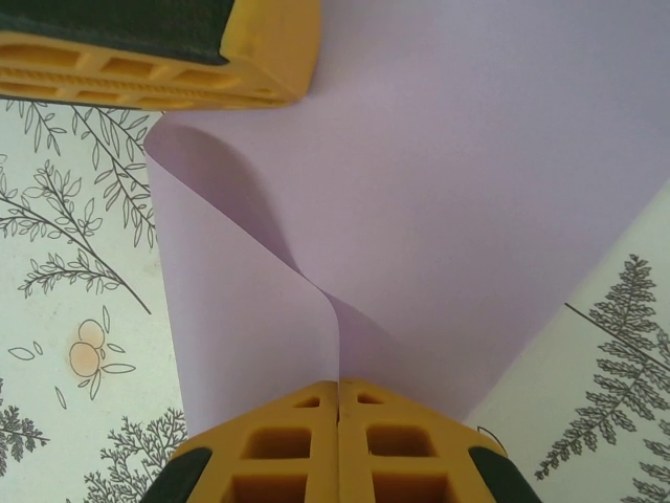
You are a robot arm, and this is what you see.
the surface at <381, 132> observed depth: 9.2 cm
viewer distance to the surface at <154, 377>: 10.8 cm
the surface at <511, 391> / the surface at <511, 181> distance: 4.4 cm
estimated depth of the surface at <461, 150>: 8.9 cm
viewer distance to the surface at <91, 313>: 11.3 cm
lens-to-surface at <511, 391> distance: 8.7 cm
